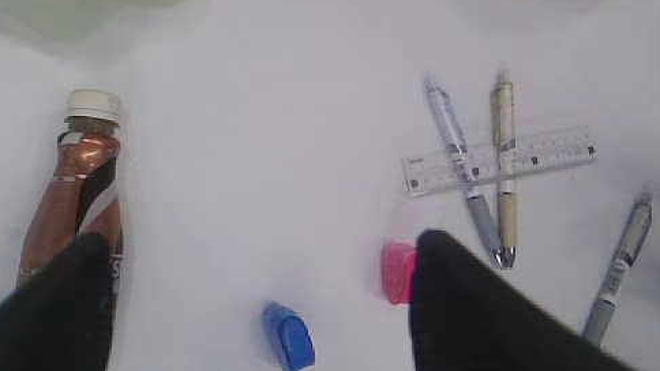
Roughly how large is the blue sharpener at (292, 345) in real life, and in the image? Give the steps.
Real size: about 4.6 cm
Endpoints: (272, 303), (304, 368)
Size in pixels = sqrt((304 - 272)^2 + (368 - 303)^2) = 72 px
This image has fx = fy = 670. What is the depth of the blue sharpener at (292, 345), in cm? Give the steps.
Depth = focal length * real size / size in pixels = 670 * 4.6 / 72 = 42.8 cm
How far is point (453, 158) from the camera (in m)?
0.49
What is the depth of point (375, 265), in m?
0.47
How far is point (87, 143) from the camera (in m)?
0.40
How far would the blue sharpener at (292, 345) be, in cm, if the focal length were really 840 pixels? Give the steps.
Depth = focal length * real size / size in pixels = 840 * 4.6 / 72 = 53.7 cm
